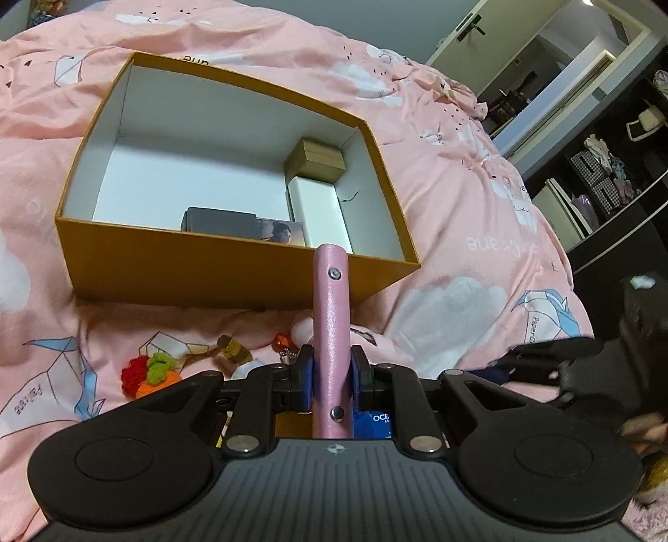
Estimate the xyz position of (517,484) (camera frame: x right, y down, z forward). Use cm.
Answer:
(3.4, 3.9, 4.1)

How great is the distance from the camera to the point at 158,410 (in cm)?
7.1

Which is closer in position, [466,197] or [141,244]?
[141,244]

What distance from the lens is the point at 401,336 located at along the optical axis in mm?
320

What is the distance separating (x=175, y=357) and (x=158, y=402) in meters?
0.171

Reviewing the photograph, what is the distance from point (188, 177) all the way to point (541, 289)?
43.9 cm

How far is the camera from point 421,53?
1.654m

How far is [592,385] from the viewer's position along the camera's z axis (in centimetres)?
14.1

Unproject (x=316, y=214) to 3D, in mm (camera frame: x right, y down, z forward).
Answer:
(-23, -76, 362)

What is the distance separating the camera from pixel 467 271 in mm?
320

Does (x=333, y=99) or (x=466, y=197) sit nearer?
(x=466, y=197)

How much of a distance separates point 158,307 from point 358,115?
522 mm

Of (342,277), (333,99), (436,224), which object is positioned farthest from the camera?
(333,99)

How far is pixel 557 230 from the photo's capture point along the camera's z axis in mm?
1678

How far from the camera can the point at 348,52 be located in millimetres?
681

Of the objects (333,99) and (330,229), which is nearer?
(330,229)

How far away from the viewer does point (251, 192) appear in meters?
0.357

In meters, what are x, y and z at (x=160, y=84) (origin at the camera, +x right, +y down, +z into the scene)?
(-0.183, -0.204, 0.240)

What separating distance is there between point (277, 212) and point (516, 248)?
11.94 inches

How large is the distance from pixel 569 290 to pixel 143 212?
50.2 cm

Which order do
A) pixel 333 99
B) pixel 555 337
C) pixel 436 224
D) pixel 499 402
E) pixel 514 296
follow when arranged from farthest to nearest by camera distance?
1. pixel 333 99
2. pixel 436 224
3. pixel 514 296
4. pixel 555 337
5. pixel 499 402

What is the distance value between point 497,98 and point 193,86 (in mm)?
4617

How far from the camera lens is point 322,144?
37.9 centimetres
